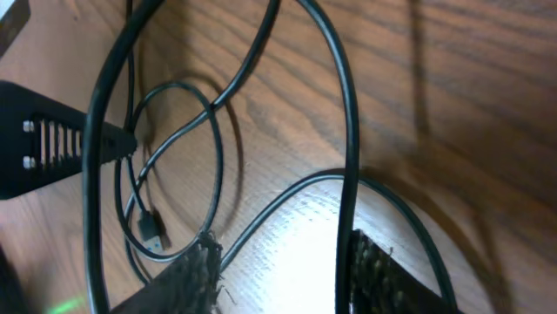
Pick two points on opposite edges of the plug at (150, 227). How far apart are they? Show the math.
True size ≈ 3.4 cm
Opposite edges: (146, 212), (157, 253)
Apparent size = √((157 - 146)² + (253 - 212)²) = 42 px
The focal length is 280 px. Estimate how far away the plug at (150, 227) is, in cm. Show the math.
Distance from the camera = focal length × true size / apparent size = 280 × 3.4 / 42 = 22.7 cm
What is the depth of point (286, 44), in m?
0.156
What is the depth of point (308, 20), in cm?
14.8
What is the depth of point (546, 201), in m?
0.099
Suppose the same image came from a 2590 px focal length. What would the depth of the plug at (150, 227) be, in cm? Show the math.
Distance from the camera = focal length × true size / apparent size = 2590 × 3.4 / 42 = 209.7 cm
